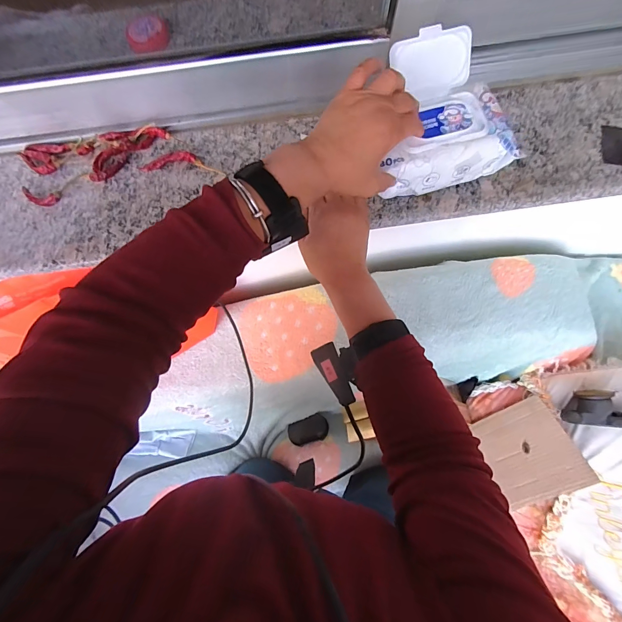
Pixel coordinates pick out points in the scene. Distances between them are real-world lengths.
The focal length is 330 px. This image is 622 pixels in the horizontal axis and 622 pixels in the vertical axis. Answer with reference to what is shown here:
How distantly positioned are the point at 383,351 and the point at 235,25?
1.750ft

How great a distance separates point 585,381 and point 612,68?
1.673ft

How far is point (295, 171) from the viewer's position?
0.28 m

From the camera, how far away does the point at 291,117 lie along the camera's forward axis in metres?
0.45

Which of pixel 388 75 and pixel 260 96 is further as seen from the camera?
pixel 260 96

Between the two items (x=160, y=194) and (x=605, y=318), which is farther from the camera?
(x=605, y=318)

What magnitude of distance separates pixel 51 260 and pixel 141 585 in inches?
15.28

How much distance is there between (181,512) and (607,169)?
0.59 m

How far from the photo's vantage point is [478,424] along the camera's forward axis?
0.69 meters

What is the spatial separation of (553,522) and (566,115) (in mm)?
666

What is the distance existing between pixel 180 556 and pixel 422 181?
39.9 cm

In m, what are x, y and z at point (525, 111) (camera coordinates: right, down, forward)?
(0.285, -0.264, 0.441)

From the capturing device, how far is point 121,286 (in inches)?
8.88

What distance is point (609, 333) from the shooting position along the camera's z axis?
71.0 cm

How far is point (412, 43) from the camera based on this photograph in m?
0.35

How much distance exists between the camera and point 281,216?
286 millimetres

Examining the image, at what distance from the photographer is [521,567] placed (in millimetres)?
204

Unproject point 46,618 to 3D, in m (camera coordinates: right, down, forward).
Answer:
(-0.108, 0.126, 0.136)

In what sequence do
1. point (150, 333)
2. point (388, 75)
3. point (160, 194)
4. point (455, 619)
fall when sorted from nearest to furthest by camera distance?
point (455, 619) → point (150, 333) → point (388, 75) → point (160, 194)

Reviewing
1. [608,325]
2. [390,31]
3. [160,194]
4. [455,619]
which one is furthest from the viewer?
[608,325]

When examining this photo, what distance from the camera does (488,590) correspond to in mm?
191

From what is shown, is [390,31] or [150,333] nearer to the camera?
[150,333]

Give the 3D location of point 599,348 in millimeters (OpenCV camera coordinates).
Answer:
(597, 78, 689)
